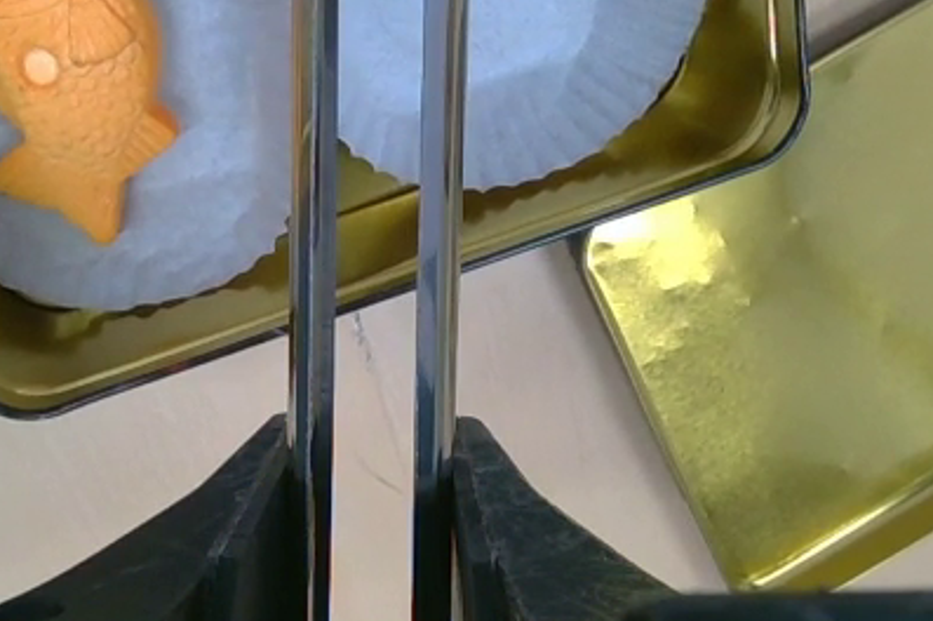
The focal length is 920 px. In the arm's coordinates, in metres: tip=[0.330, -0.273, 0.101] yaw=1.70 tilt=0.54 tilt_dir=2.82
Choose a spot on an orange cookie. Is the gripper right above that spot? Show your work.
Orange cookie: at (64, 57)
Where the gripper would land: (300, 264)
Gap right in the picture ≈ -0.046 m
Gap up in the picture ≈ 0.053 m
Picture right, in the arm's axes = (cos(yaw), sin(yaw)) = (cos(1.70), sin(1.70)) = (-0.129, 0.992)
Picture up, in the arm's axes = (-sin(yaw), cos(yaw)) = (-0.992, -0.129)
Move = gap right * picture right + gap up * picture up = -0.046 * (-0.129, 0.992) + 0.053 * (-0.992, -0.129) = (-0.047, -0.052) m
New position = tip + move = (0.330, -0.273) + (-0.047, -0.052) = (0.283, -0.325) m
Length of the move = sqrt((-0.047)^2 + (-0.052)^2) = 0.070 m
Lined up (within 0.02 m)? 0.070 >= 0.02, so no
